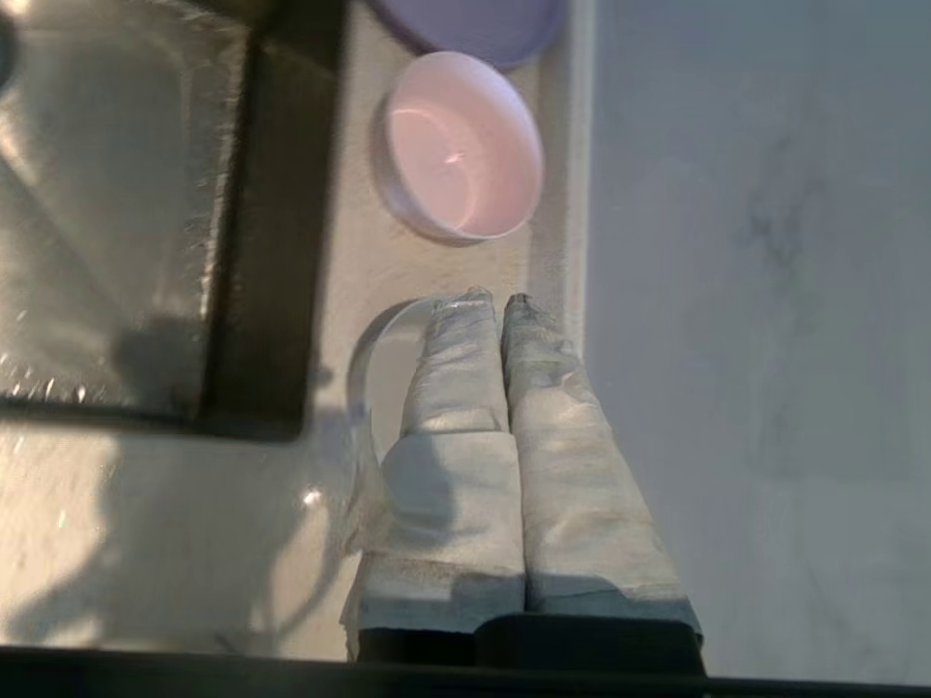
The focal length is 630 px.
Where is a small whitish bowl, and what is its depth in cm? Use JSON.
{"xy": [387, 378], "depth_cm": 40.3}
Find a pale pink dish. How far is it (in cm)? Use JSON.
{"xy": [464, 145], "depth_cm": 44.4}
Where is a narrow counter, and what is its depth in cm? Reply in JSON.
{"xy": [355, 252], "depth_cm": 41.2}
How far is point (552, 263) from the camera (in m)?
0.47
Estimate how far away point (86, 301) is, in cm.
51.5
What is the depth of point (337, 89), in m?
0.42
